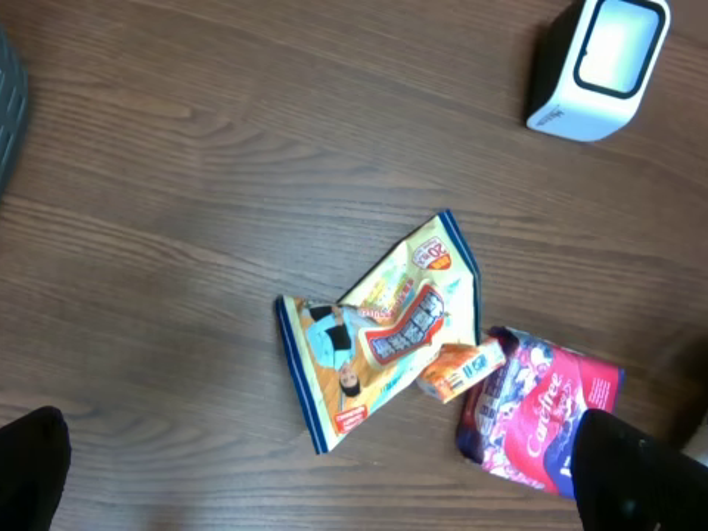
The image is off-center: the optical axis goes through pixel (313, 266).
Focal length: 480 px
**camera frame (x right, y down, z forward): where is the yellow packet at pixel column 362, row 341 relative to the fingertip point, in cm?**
(4.3, 3.2, 32.4)

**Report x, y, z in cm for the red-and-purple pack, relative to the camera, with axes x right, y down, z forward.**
(19.4, 12.9, 43.6)

